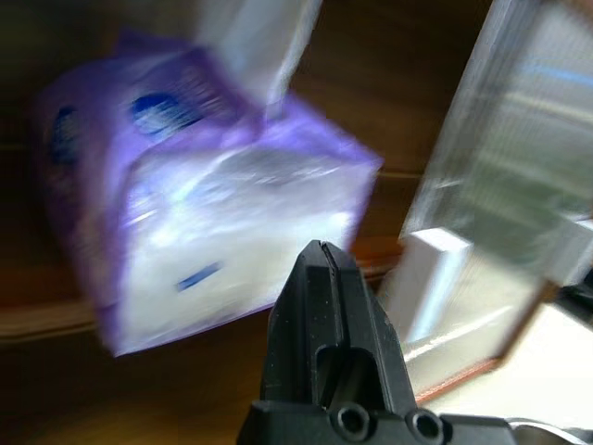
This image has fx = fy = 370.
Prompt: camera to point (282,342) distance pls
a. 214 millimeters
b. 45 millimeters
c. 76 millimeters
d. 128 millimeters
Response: c.

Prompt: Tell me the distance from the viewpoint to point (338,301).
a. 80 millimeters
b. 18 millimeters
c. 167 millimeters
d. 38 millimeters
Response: a.

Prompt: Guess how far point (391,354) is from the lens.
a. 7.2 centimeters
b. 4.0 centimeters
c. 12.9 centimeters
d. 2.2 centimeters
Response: a.

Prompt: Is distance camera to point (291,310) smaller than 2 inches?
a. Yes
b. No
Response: b.

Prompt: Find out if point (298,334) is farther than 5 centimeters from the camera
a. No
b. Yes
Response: b.

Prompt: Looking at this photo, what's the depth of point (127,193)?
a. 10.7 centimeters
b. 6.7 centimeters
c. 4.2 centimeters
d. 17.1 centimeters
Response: a.

